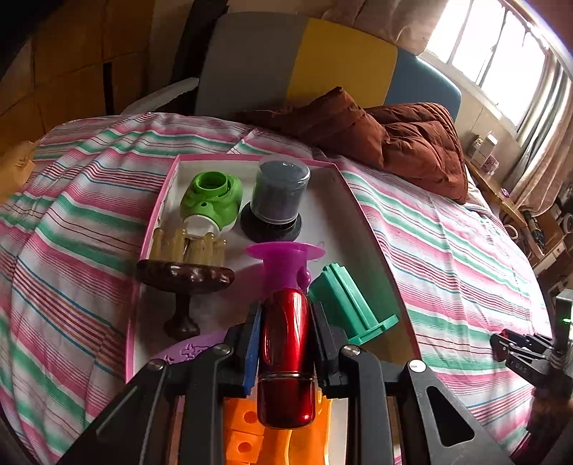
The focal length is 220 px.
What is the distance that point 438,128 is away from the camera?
15.89 inches

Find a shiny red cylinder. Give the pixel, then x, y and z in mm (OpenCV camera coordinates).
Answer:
(285, 361), at (0, 49, 88)

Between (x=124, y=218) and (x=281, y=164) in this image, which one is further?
(x=124, y=218)

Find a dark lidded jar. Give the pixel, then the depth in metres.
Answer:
[279,197], 0.164 metres

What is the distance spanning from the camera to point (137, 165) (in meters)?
0.234

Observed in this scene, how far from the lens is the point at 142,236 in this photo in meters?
0.176

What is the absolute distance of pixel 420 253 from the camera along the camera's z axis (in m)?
0.247

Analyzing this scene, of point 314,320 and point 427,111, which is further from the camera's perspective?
point 427,111

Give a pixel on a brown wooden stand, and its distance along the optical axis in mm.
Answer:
[184,283], 102 mm

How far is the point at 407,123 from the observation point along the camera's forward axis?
16.82 inches

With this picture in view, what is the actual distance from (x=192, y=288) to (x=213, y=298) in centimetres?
5.1

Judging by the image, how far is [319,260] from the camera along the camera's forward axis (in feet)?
0.641

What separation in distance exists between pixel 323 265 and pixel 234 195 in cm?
9.8

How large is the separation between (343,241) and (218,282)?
5.50 inches

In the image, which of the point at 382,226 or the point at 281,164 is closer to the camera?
the point at 281,164

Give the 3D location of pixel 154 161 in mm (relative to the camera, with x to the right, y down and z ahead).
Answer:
(-177, -121, 244)

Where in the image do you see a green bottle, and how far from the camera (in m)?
[211, 197], 0.165 m

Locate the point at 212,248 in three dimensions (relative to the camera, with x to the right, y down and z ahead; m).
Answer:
(-0.043, -0.001, 0.126)

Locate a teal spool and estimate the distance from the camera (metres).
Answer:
[347, 304], 0.134 metres

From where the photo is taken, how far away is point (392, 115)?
0.472 m

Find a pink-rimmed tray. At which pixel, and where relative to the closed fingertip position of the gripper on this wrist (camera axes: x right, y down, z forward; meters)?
[359, 215], offset (0.074, -0.069, 0.078)

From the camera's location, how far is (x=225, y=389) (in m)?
0.064

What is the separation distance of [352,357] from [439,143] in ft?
1.846
